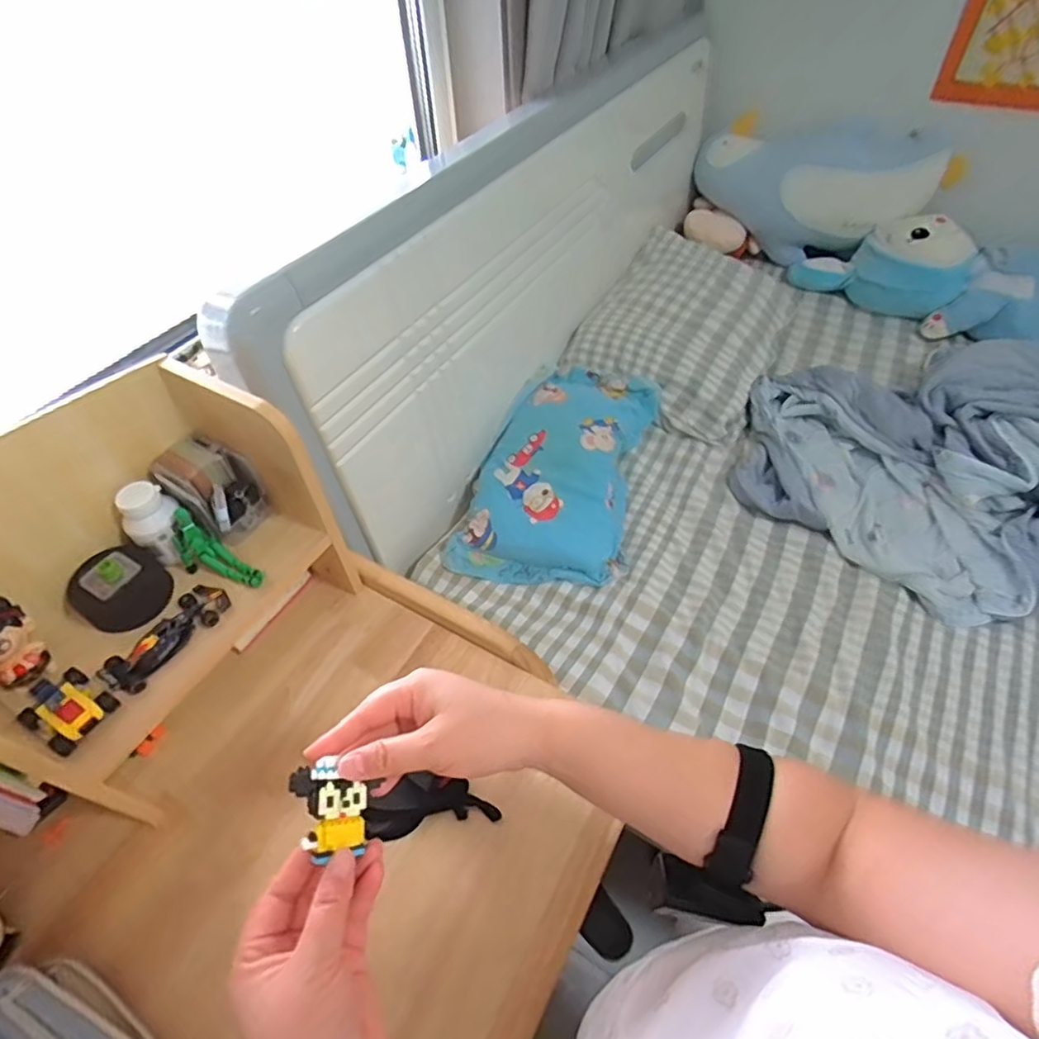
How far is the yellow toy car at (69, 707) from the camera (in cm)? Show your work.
Opposite edges: (49, 749), (108, 690)
Real span ~ 7.5 cm
Apparent span = sqrt((108 - 49)**2 + (749 - 690)**2) = 83 px
Focal length ~ 590 px
Distance = focal length * real span / apparent span = 590 * 7.5 / 83 = 53.3 cm
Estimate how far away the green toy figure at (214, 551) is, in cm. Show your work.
Opposite edges: (173, 513), (261, 586)
Real span ~ 12.0 cm
Apparent span = sqrt((261 - 173)**2 + (586 - 513)**2) = 114 px
Distance = focal length * real span / apparent span = 590 * 12.0 / 114 = 62.1 cm
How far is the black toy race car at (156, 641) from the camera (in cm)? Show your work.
Opposite edges: (107, 688), (222, 588)
Real span ~ 14.8 cm
Apparent span = sqrt((222 - 107)**2 + (688 - 588)**2) = 152 px
Distance = focal length * real span / apparent span = 590 * 14.8 / 152 = 57.4 cm
